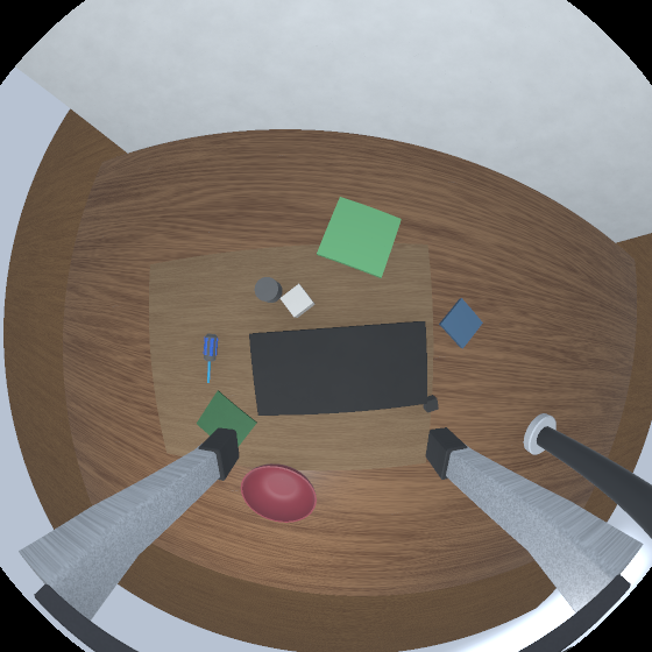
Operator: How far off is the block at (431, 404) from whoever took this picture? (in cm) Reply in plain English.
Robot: In this image, the depth of the block at (431, 404) is roughly 36.1 centimeters.
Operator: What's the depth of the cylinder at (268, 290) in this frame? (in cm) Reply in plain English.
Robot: The camera sees the cylinder at (268, 290) at a depth of 35.6 centimeters.
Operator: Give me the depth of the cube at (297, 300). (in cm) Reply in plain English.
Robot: In this image, the depth of the cube at (297, 300) is roughly 35.1 centimeters.
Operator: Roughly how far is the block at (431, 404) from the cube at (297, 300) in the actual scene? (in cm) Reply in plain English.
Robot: The distance separating the block at (431, 404) and the cube at (297, 300) is roughly 26.0 centimeters.
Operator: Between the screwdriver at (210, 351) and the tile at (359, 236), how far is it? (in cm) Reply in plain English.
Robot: A straight line from the tile at (359, 236) to the screwdriver at (210, 351) would be 29.5 centimeters long.
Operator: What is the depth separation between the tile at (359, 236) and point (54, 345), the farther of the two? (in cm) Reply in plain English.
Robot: The distance from the camera to point (54, 345) exceeds that to the tile at (359, 236) by 90.8 centimeters.
